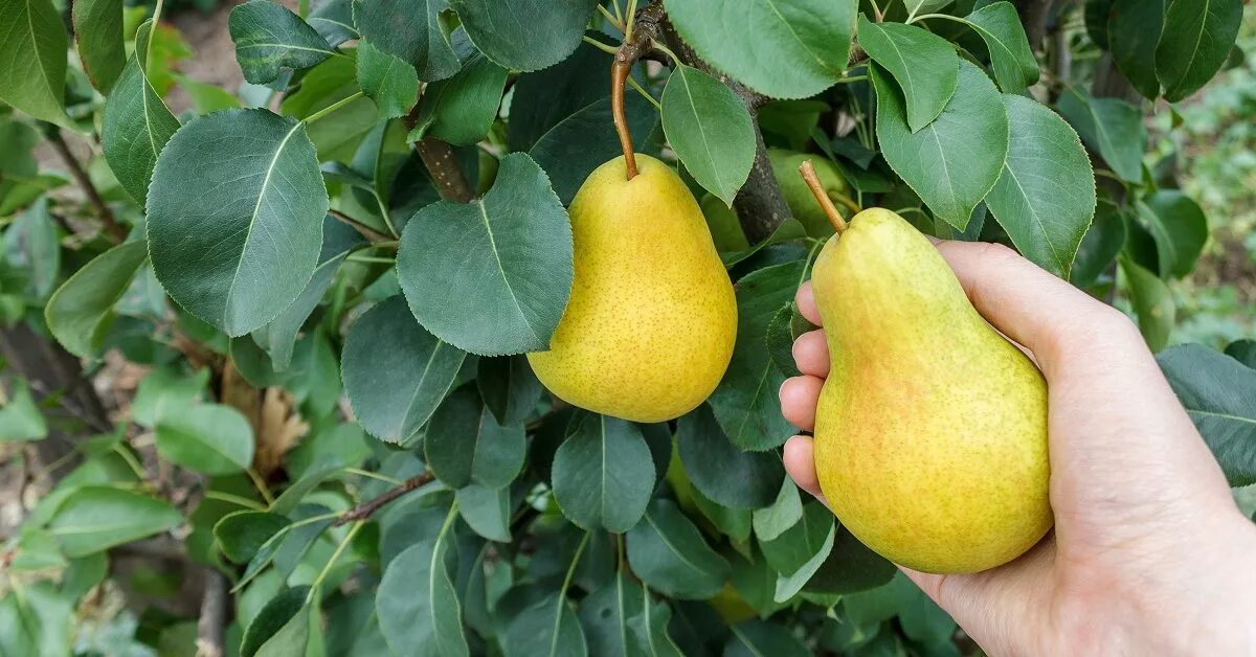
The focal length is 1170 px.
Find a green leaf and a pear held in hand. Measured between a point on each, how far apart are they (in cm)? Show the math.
Green leaf: pixel (238, 218), depth ~ 36.0 cm
Pear held in hand: pixel (924, 407), depth ~ 35.3 cm
Difference across the image ~ 21.7 cm
Depth difference = 36.0 - 35.3 = 0.7 cm
Straight-line distance = sqrt(difference across the image**2 + depth difference**2) = sqrt(21.7**2 + 0.7**2) = 21.7 cm
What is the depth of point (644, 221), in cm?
38.0
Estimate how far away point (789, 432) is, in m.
0.420
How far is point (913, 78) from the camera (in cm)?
34.0
